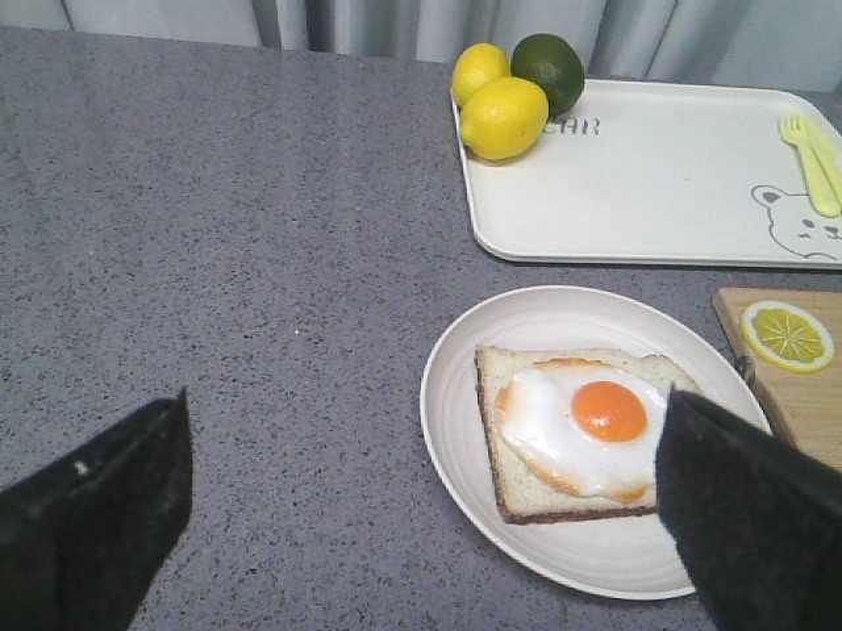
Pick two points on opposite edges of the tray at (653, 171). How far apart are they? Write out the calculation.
Physical span: about 31.1 cm
Edges: (463, 168), (802, 176)
Span in pixels = sqrt((802 - 463)^2 + (176 - 168)^2) = 339 px
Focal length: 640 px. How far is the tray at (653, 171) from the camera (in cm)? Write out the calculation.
Depth = focal length * physical span / span in pixels = 640 * 31.1 / 339 = 58.7 cm
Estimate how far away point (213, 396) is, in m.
0.378
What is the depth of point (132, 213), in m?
0.482
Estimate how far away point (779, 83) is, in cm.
74.3
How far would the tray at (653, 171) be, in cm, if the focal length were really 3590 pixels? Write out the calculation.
Depth = focal length * physical span / span in pixels = 3590 * 31.1 / 339 = 329.3 cm
